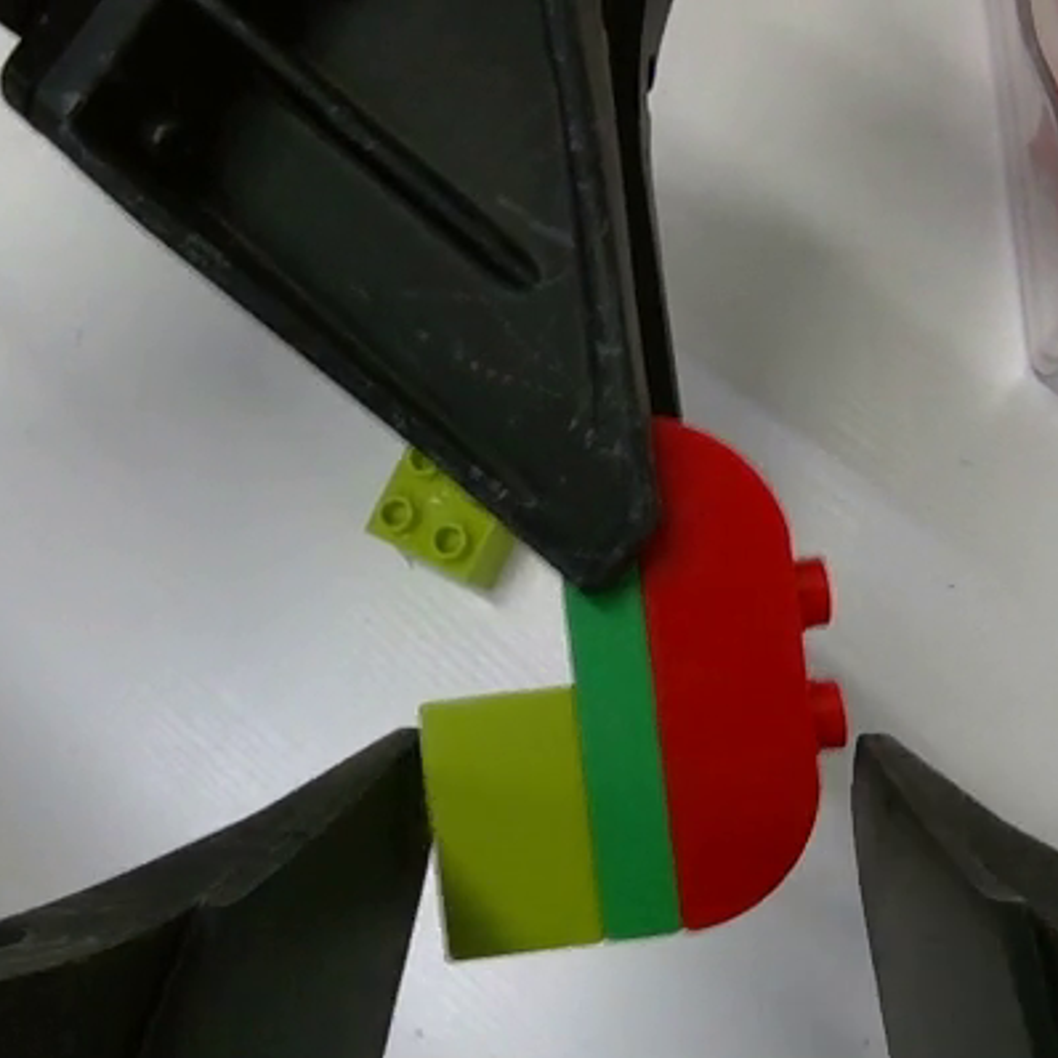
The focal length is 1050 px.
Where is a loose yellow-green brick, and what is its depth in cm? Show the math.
Location: (439, 517)
Opposite edges: (385, 487), (508, 562)
Size in pixels = √((508 - 385)² + (562 - 487)²) = 144 px
True size ≈ 3.6 cm
Distance = focal length × true size / size in pixels = 1050 × 3.6 / 144 = 26.2 cm
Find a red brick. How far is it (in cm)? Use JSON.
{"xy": [737, 684], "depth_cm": 12.6}
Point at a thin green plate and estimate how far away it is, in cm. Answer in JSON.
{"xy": [612, 764], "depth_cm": 12.6}
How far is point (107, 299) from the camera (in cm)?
30.6
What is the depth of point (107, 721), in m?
0.294
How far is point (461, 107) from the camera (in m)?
0.120
